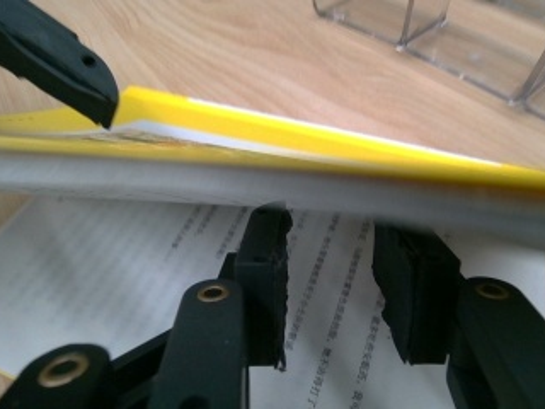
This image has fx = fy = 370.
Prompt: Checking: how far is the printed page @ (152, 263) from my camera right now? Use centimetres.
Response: Close to 16.3 centimetres.

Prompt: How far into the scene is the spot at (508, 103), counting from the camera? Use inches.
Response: 7.9 inches from the camera.

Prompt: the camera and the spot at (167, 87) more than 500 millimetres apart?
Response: nope

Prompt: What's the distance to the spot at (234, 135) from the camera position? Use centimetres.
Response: Depth: 20.1 centimetres.

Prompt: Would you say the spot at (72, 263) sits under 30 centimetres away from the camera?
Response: yep

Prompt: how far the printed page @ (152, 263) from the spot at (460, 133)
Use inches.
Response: roughly 6.6 inches

